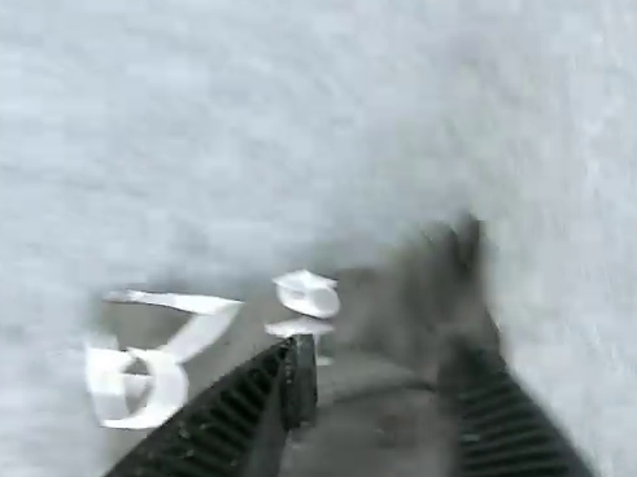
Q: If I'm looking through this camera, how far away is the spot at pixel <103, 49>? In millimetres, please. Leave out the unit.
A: 231
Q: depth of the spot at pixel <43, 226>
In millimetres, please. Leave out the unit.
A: 221
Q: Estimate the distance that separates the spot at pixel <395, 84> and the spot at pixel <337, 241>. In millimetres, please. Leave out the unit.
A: 72
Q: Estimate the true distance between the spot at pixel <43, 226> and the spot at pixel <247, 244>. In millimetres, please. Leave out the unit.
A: 74
